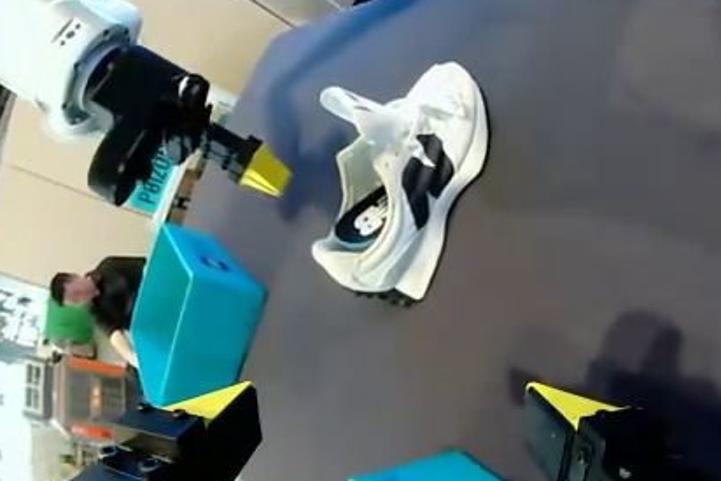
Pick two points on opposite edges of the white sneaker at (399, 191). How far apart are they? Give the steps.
Physical size: about 21.9 cm
Edges: (394, 298), (405, 97)
Size in pixels = sqrt((405 - 394)^2 + (298 - 97)^2) = 201 px
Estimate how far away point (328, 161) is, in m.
0.591
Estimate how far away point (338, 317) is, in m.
0.477
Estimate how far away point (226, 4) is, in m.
1.709
